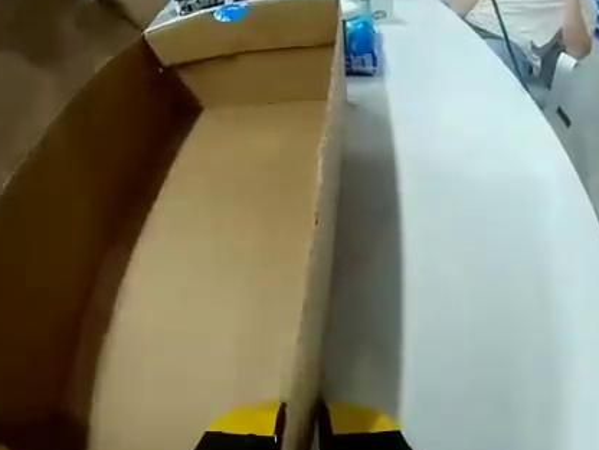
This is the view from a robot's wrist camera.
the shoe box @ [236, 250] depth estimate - 0.158 m
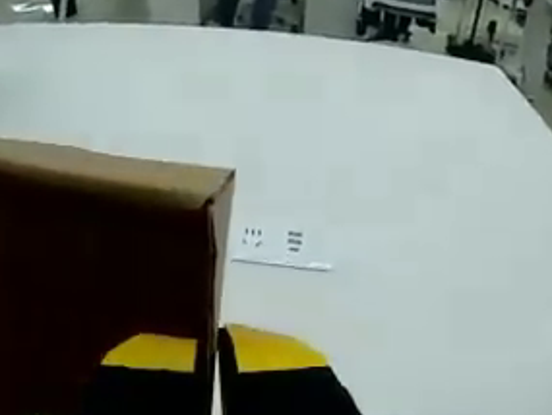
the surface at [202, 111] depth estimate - 0.563 m
